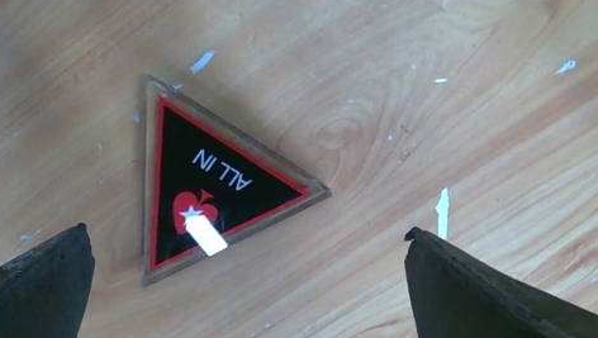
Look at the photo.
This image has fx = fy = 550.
Ranking the spot at (160, 238) and the spot at (246, 331) by distance from the camera, which comes out farther? -> spot at (246, 331)
For this image, determine the depth of the triangular marker near (214, 181). Give it in centimetres. Leave out the unit. -> 17.3
For this image, determine the depth of the spot at (416, 172). Give it in centimetres. Leave out the unit. -> 19.6
Which is nearer to us in this shot, the spot at (594, 281) or the spot at (295, 152)? -> spot at (295, 152)
